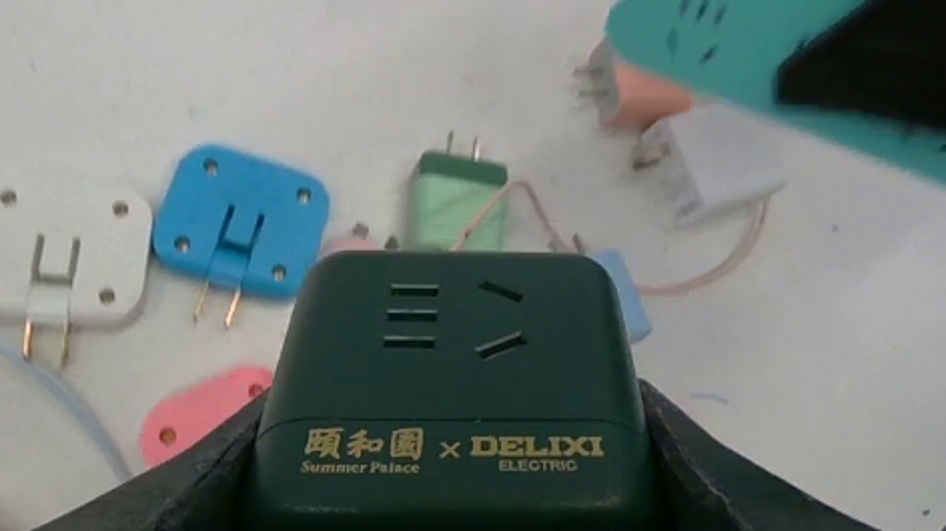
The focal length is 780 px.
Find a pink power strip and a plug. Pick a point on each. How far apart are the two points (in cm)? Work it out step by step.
Pink power strip: pixel (183, 417), depth ≈ 29.7 cm
Plug: pixel (449, 491), depth ≈ 9.7 cm
Difference across the image ≈ 12.1 cm
Depth difference = 29.7 - 9.7 = 20.0 cm
Distance = sqrt(difference across the image^2 + depth difference^2) = sqrt(12.1^2 + 20.0^2) = 23.4 cm
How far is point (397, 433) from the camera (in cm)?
10.3
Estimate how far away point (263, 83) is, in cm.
35.8
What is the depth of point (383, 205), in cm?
36.1
